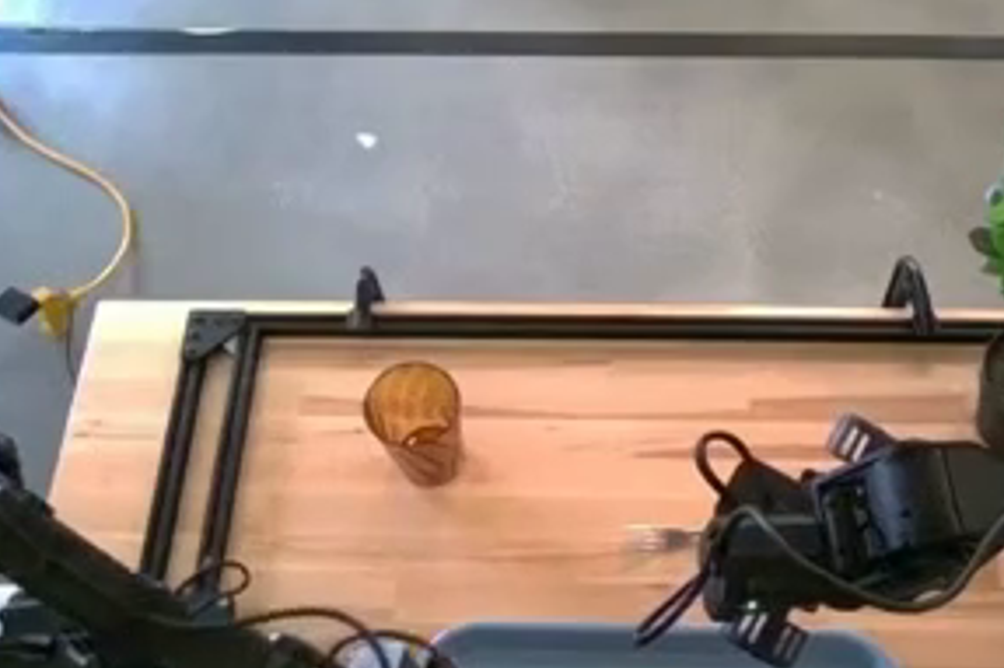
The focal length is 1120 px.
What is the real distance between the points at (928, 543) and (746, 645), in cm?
20.6
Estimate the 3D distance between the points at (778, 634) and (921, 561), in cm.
18.6
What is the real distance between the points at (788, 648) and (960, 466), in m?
0.21
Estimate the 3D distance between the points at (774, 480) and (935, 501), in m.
0.15
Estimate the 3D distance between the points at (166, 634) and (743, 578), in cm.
36.1
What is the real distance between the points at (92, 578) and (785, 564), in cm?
41.9
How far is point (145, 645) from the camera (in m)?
0.69
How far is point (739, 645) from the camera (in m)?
0.77
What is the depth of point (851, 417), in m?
0.78
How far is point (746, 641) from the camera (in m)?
0.77
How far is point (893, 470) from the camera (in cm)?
61.8
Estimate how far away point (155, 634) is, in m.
0.69
